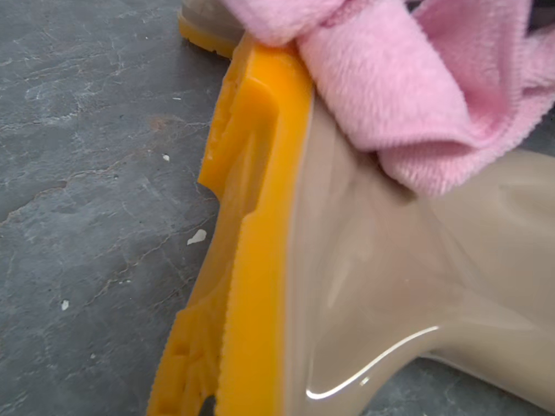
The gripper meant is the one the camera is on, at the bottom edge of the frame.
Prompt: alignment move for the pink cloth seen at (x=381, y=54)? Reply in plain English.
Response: Correction is 0.047 m to the right and 0.072 m up.

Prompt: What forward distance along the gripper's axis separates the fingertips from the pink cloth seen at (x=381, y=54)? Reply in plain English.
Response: The pink cloth seen at (x=381, y=54): 0.076 m.

